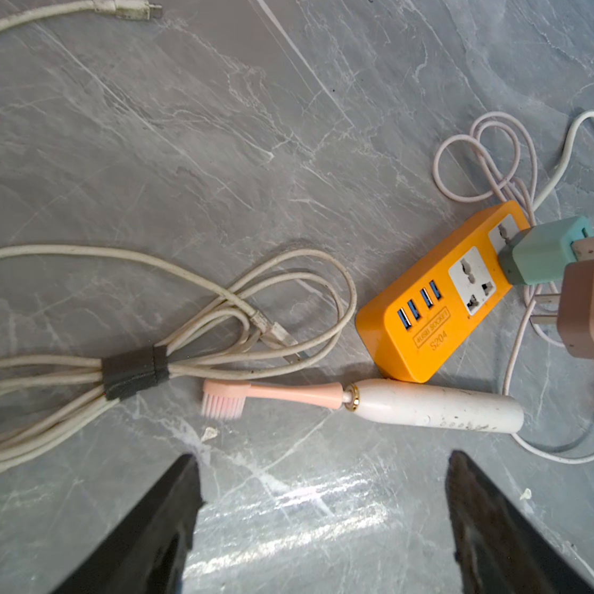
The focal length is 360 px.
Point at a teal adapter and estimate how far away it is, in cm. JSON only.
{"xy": [536, 257], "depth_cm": 23.5}
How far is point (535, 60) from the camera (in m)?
0.381
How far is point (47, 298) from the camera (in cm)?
16.2
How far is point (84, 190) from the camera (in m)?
0.175
